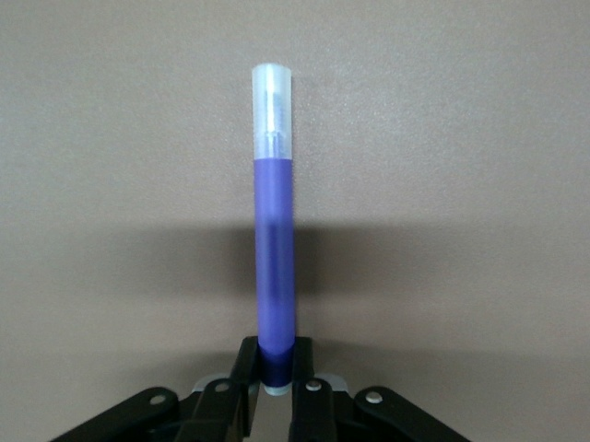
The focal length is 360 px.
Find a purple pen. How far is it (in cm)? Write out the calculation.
Pixel: (271, 78)
Endpoints: (271, 63), (276, 394)
Size in pixels = √((276 - 271)² + (394 - 63)²) = 331 px
Actual size ≈ 12.5 cm
Distance from the camera = focal length · actual size / size in pixels = 360 · 12.5 / 331 = 13.6 cm
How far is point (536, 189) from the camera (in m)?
0.142
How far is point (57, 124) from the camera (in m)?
0.146
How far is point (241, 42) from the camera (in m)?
0.140
